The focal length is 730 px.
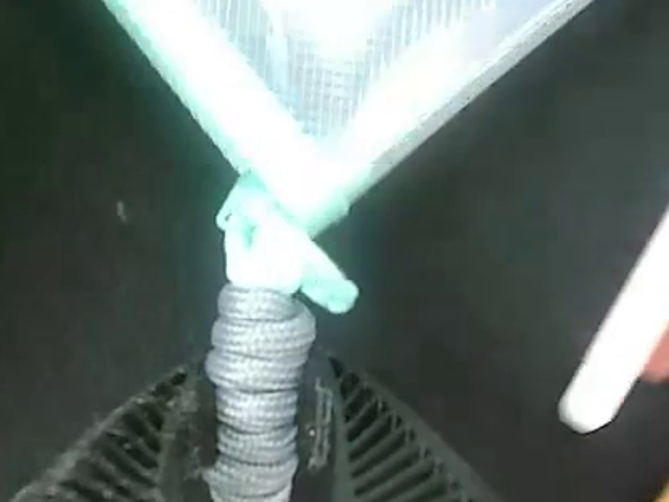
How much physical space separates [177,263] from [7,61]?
0.196 feet

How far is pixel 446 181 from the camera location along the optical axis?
18.5 centimetres

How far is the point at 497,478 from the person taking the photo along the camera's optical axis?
192mm

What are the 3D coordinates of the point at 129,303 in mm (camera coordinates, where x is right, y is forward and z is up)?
(-50, 176, -13)

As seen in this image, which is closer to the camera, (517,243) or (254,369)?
(254,369)

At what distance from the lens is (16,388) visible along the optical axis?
174 millimetres

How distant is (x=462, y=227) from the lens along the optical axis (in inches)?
7.32

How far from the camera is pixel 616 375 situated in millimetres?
187

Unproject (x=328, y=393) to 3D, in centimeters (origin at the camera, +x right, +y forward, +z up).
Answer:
(-0.1, 11.8, -2.3)

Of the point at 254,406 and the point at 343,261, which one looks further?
the point at 343,261

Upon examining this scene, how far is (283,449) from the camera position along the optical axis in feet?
0.404

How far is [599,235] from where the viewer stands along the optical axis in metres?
0.190

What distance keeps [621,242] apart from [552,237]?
0.018 meters

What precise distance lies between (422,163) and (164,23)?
7.5 centimetres

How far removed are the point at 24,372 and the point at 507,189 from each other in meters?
0.127

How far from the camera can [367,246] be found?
0.602 ft

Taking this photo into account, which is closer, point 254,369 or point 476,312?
point 254,369
